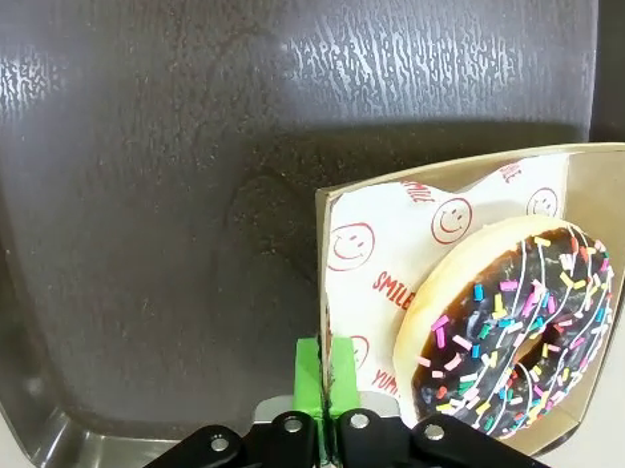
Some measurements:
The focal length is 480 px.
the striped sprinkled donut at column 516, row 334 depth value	158 mm
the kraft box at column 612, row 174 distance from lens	163 mm
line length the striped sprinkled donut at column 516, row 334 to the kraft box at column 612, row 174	75 mm
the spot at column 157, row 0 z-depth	151 mm
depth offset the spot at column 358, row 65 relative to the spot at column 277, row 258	-28 mm
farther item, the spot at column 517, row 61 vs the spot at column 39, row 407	The spot at column 39, row 407
